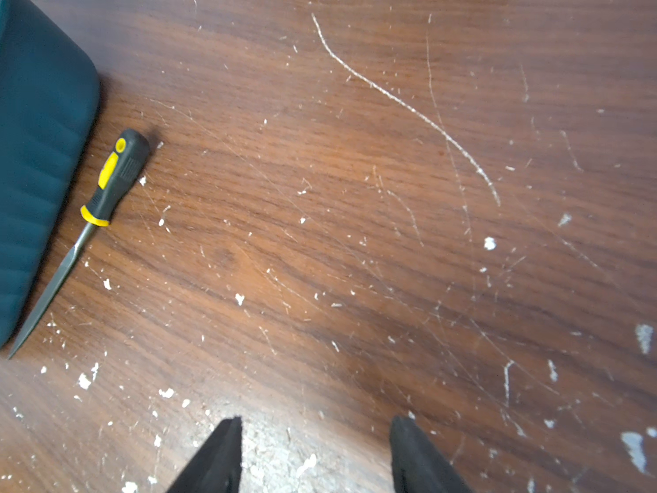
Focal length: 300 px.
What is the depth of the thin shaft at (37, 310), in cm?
21.5
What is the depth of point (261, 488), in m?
0.144
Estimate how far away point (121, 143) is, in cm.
18.9
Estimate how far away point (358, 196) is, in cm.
15.4
